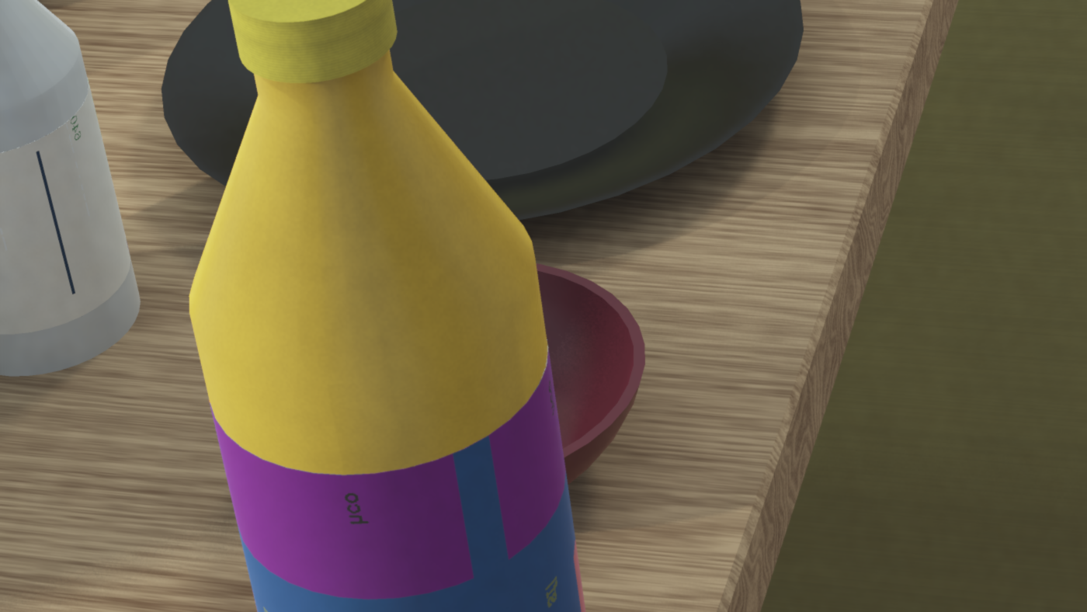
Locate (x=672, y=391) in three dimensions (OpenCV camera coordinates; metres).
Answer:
(0.035, 0.023, 0.796)

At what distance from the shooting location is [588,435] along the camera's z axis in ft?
2.41

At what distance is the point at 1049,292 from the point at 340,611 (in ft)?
3.13

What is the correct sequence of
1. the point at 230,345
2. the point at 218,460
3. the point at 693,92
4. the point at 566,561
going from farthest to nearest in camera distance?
the point at 693,92, the point at 218,460, the point at 566,561, the point at 230,345

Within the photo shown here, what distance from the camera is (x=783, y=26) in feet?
3.00

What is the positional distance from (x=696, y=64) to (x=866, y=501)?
2.387ft

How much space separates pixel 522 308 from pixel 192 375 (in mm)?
274

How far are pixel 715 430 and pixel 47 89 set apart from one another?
20.3 centimetres

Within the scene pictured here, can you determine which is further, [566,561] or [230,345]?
[566,561]

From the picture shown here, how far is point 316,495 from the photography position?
1.879 feet

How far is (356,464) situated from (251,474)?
0.087 feet

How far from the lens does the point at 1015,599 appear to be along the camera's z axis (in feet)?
5.32

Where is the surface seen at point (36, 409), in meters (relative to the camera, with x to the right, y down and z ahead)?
(-0.143, 0.029, 0.823)

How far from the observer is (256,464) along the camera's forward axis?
57.7 centimetres

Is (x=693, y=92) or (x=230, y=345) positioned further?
(x=693, y=92)

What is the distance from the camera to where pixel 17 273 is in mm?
816

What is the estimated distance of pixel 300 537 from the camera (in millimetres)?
582

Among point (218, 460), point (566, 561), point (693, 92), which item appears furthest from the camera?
point (693, 92)

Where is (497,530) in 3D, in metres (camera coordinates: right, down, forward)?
(-0.009, 0.045, 0.585)

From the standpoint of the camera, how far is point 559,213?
2.863 ft

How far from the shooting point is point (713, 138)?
0.86 metres

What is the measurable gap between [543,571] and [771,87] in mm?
315
